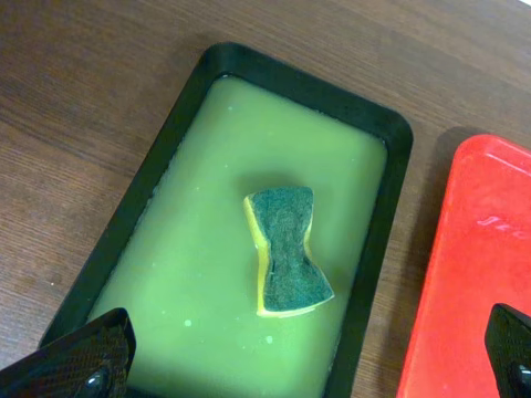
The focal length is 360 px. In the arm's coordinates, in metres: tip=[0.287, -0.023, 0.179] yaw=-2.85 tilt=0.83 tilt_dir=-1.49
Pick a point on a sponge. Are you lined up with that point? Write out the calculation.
Sponge: pixel (293, 285)
Spot straight below the gripper: (252, 327)
Gap right in the image ~ 0.025 m
Gap up in the image ~ 0.029 m
Image right, in the arm's axes = (cos(yaw), sin(yaw)) = (cos(-2.85), sin(-2.85)) = (-0.958, -0.287)
Image up, in the arm's axes = (-sin(yaw), cos(yaw)) = (0.287, -0.958)
Move = gap right * image right + gap up * image up = 0.025 * (-0.958, -0.287) + 0.029 * (0.287, -0.958) = (-0.016, -0.035) m
New position = tip + move = (0.287, -0.023) + (-0.016, -0.035) = (0.271, -0.058) m
Length of the move = sqrt((-0.016)**2 + (-0.035)**2) = 0.038 m
Lined up (within 0.02 m)? 0.038 >= 0.02, so no
